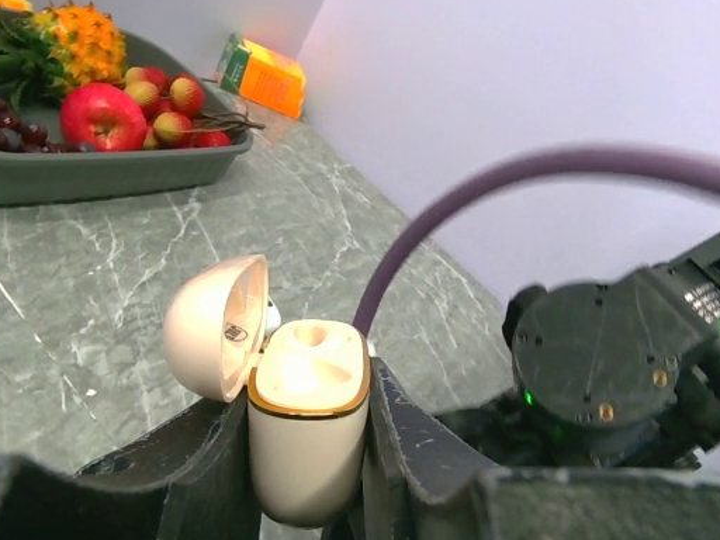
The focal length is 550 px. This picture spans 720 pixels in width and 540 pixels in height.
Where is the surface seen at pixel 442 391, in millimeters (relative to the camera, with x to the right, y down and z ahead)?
(86, 127, 571)

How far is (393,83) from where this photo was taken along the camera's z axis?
89.5cm

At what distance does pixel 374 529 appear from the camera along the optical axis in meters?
0.092

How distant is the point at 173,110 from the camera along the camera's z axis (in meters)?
0.608

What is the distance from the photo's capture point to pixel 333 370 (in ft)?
0.357

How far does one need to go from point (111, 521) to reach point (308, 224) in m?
0.656

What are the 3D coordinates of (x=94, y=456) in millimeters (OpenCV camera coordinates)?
(-166, 116, 331)

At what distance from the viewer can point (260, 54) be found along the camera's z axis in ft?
2.899

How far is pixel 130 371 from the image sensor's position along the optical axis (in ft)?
1.285

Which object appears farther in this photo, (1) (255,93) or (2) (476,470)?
(1) (255,93)

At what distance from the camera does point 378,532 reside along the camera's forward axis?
0.272ft

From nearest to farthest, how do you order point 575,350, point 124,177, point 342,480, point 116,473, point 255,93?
point 116,473
point 342,480
point 575,350
point 124,177
point 255,93

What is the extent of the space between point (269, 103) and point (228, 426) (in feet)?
2.899

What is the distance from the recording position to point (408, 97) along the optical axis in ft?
2.898

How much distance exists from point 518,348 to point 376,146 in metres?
0.762

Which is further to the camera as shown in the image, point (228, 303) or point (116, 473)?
point (228, 303)

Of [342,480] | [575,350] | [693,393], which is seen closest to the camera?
[342,480]

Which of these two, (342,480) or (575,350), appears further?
(575,350)

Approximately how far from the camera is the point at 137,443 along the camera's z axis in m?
0.084

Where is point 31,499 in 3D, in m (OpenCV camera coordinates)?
(-0.022, 0.016, 0.036)

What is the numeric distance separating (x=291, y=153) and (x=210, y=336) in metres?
0.761

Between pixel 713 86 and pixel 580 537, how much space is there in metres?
0.785

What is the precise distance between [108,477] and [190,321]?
0.103 ft
